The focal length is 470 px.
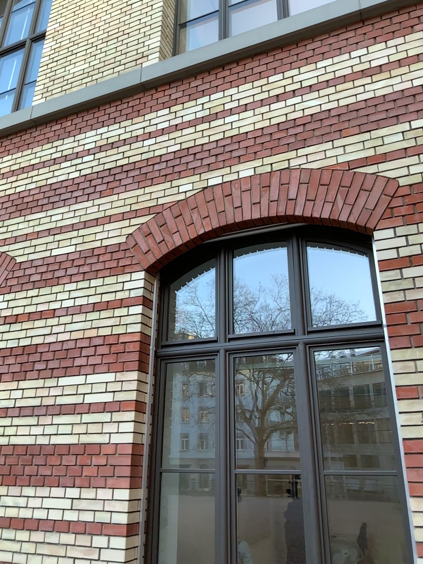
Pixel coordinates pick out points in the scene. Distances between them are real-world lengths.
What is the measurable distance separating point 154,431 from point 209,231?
1525mm

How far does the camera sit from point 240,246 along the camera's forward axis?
3729mm

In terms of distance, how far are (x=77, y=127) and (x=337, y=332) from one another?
3.19m

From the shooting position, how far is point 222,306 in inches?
141

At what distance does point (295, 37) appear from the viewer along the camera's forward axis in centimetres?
385

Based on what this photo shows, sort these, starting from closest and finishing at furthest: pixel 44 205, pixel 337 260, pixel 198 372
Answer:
pixel 337 260 → pixel 44 205 → pixel 198 372

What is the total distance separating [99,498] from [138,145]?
286 cm

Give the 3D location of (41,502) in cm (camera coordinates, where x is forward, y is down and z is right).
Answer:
(327, 158, -118)

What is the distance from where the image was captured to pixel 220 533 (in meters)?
3.00

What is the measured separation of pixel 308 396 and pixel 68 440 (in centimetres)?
174

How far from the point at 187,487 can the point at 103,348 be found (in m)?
1.84

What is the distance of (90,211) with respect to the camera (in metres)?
4.12

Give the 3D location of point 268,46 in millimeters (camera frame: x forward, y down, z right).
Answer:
(3936, -1934, 490)

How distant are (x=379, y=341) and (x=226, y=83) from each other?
2.51m

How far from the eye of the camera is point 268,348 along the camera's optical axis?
10.9 feet

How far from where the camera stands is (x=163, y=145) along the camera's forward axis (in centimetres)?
407

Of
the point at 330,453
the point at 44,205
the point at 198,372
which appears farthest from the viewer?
the point at 198,372

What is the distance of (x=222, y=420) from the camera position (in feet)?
10.5

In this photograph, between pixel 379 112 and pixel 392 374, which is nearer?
pixel 392 374

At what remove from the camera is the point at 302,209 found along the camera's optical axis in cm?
329

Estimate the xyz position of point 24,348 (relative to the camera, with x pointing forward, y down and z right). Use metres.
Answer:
(3.87, 0.60, -1.54)

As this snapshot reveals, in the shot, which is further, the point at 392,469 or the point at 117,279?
the point at 117,279

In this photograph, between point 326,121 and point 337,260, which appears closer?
point 326,121
